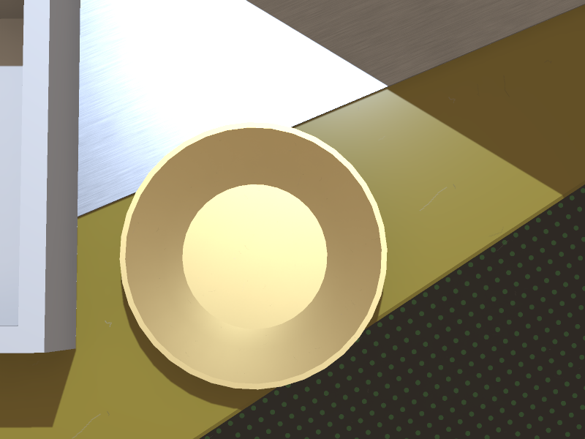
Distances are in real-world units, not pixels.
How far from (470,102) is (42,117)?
0.786ft

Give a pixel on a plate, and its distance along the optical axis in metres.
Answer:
(253, 255), 0.606 metres

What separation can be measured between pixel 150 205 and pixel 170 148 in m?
0.038

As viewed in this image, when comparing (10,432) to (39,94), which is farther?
(10,432)

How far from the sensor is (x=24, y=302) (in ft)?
1.742

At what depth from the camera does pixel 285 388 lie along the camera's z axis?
4.379 ft

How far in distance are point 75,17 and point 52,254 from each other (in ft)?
0.475

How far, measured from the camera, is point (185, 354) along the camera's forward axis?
1.921 feet

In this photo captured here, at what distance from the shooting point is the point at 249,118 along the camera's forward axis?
61.5 cm

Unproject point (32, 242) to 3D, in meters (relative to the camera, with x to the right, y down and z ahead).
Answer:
(-0.128, 0.011, 0.534)

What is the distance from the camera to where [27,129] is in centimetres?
53.9

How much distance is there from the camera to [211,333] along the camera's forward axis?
598 mm

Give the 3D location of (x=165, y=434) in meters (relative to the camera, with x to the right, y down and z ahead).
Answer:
(-0.070, 0.120, 0.602)

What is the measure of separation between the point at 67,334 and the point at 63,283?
0.096 ft

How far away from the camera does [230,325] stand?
603mm

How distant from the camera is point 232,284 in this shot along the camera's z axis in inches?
23.81
